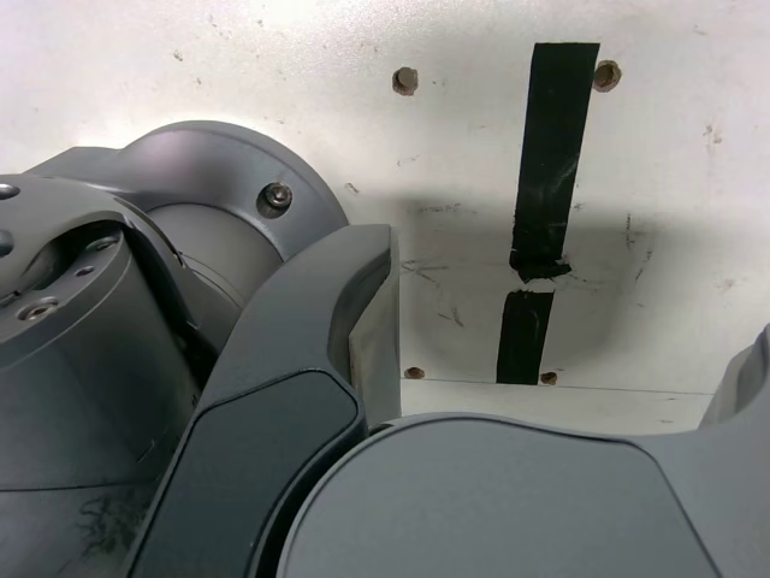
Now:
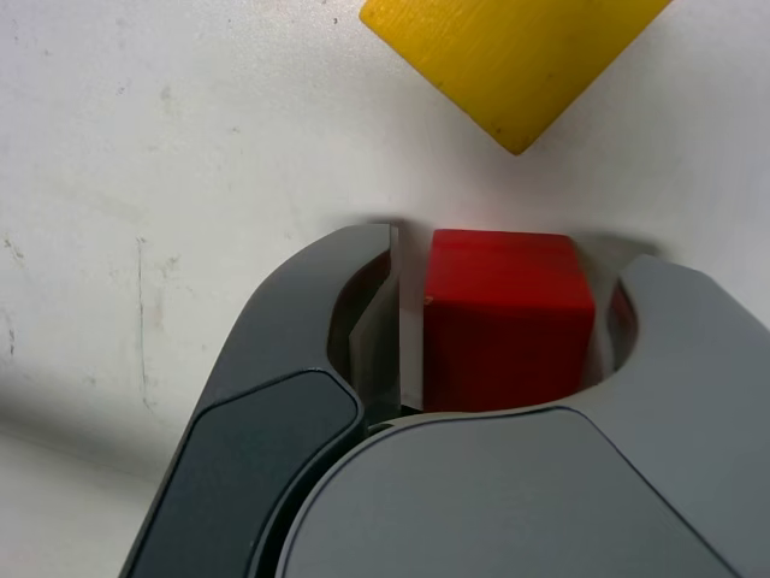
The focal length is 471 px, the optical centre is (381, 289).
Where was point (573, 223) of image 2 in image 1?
out of view
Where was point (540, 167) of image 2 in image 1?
out of view
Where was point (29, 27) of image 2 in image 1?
out of view
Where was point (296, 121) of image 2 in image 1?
out of view
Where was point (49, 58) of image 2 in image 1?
out of view
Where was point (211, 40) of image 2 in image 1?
out of view
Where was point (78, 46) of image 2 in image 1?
out of view
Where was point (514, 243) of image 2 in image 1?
out of view
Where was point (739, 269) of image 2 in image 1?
out of view
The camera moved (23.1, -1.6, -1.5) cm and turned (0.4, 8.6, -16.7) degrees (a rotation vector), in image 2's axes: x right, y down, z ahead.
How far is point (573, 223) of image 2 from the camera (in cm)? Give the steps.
In image 1: out of view, so can't triangulate
Estimated depth ≈ 13.5 cm
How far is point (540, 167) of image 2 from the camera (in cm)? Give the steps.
In image 1: out of view, so can't triangulate
Estimated depth ≈ 12.8 cm
